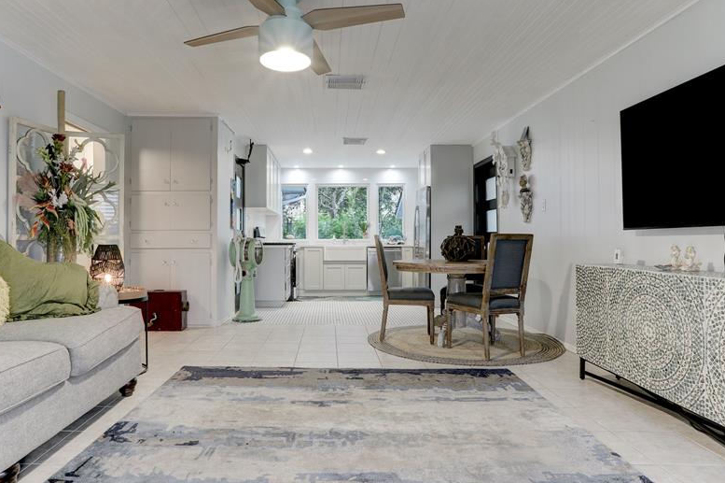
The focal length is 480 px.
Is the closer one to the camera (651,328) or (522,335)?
(651,328)

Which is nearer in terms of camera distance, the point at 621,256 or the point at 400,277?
the point at 621,256

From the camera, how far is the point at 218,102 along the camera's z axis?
189 inches

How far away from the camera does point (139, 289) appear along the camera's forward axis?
11.7 ft

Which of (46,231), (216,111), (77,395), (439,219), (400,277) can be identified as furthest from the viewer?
(400,277)

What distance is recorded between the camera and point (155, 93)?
176 inches

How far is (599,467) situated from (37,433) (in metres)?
2.38

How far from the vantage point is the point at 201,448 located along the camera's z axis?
2.19 meters

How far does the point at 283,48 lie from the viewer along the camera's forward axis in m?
2.52

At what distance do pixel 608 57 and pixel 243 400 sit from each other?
3.61 m

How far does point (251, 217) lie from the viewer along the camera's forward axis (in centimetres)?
789

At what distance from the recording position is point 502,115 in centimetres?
556

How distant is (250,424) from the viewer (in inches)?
98.2

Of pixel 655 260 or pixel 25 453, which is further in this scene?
pixel 655 260

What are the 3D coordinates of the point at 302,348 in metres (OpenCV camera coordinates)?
(-0.54, 0.95, 4.29)

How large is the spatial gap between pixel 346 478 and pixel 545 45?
3136 millimetres

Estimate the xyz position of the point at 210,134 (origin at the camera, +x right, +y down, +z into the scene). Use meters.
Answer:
(-1.72, -1.21, 5.28)

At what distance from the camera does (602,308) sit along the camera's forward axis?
320 centimetres

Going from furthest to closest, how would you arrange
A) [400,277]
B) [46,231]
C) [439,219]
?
[400,277], [439,219], [46,231]

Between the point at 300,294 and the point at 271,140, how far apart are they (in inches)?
125

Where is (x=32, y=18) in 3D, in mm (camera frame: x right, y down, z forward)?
(-2073, -1399, 2847)

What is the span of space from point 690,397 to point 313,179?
778cm

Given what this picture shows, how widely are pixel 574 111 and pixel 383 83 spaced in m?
1.69
